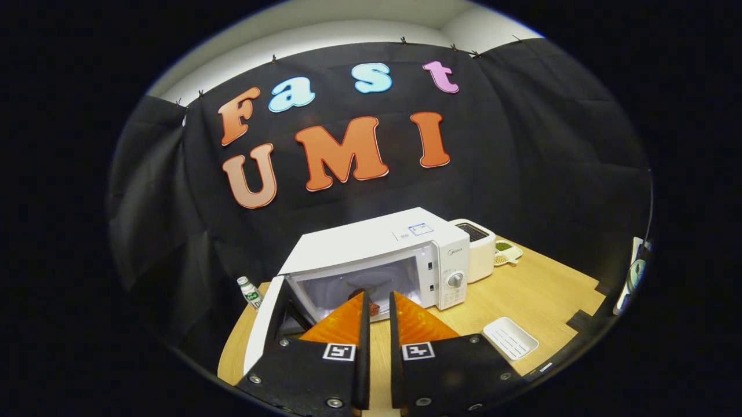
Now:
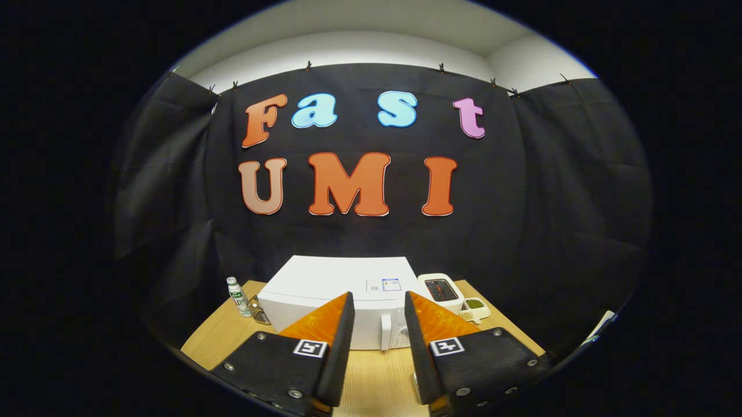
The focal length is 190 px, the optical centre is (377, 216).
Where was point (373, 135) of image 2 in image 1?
[355, 102]
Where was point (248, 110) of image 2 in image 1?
[221, 110]
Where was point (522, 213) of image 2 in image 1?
[514, 157]
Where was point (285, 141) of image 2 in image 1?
[266, 128]
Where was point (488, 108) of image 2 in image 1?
[456, 67]
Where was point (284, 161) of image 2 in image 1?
[270, 145]
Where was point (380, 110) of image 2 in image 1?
[356, 81]
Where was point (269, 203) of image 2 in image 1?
[262, 193]
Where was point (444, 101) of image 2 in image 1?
[414, 65]
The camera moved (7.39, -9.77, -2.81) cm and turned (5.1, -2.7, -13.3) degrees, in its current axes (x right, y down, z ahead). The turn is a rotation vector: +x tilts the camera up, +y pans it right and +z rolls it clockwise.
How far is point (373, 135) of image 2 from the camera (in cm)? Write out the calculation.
In image 1: (355, 102)
Lens distortion: too large to triangulate
Depth by eye: about 75.3 cm
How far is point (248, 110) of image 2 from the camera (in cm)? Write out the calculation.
In image 1: (221, 110)
Lens distortion: too large to triangulate
Depth by eye: about 68.8 cm
